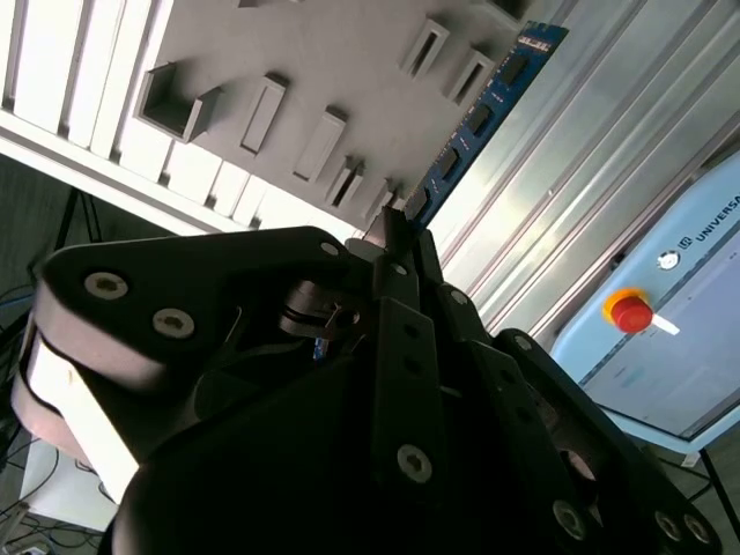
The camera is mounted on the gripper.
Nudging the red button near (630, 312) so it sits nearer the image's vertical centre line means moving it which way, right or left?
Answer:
Left.
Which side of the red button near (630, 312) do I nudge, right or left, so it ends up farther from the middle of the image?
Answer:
Left.
